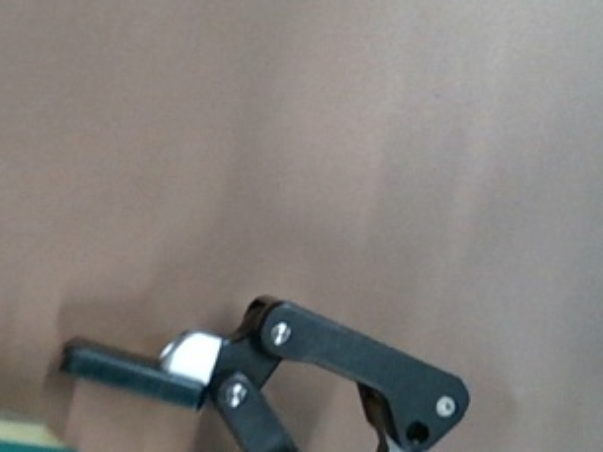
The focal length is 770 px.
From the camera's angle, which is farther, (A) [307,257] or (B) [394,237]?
(B) [394,237]

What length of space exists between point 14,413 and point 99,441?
0.03m

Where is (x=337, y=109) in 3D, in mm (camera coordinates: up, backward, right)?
(38, -258, 11)

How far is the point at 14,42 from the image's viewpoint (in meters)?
0.18

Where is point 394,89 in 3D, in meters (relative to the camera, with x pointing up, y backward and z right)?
(0.047, -0.275, 0.031)

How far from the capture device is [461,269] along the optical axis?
1.020ft

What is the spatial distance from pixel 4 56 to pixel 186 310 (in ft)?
0.29

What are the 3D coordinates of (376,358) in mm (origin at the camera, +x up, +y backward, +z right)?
(-35, -206, 19)

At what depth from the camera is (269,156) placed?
242 mm

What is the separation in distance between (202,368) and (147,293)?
36 mm

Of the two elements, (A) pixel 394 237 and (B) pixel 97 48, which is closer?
(B) pixel 97 48

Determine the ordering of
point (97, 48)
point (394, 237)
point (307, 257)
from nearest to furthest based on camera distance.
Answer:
point (97, 48), point (307, 257), point (394, 237)

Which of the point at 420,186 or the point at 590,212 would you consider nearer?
the point at 420,186

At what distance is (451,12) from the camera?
28.9 centimetres

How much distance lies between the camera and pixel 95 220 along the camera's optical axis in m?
0.20

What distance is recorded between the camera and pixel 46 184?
0.19m

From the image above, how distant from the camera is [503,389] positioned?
339mm

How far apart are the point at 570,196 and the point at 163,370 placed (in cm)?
22.6

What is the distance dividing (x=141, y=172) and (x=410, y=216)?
0.370ft

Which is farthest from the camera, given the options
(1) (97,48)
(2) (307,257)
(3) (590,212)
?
(3) (590,212)

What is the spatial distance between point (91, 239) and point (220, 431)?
0.08 m

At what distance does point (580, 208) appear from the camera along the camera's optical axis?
360mm

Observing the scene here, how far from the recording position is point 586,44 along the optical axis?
1.134 ft
